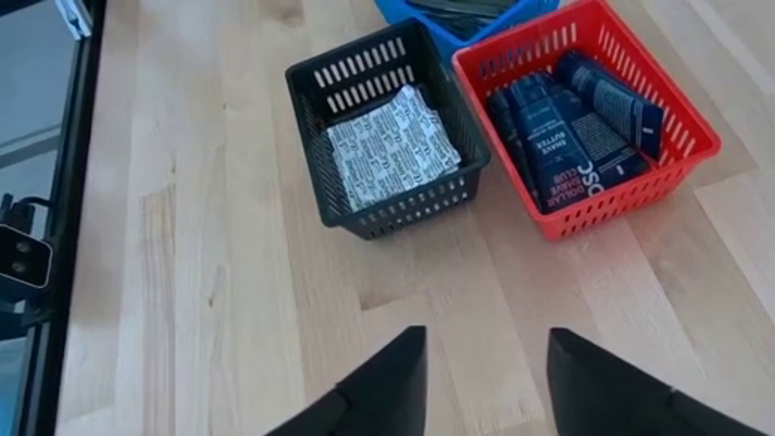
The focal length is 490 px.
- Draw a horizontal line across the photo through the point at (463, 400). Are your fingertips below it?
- No.
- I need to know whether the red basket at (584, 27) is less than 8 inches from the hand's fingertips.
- No.
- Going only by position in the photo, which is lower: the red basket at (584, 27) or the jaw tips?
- The jaw tips are lower in the photo.
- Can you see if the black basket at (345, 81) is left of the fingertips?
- Yes.
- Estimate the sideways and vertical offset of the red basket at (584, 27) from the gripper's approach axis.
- It's 8.7 centimetres right and 9.6 centimetres up.
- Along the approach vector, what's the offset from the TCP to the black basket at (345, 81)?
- 31.6 centimetres or so.
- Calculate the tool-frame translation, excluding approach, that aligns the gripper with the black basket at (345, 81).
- It's 9.2 centimetres left and 6.0 centimetres up.
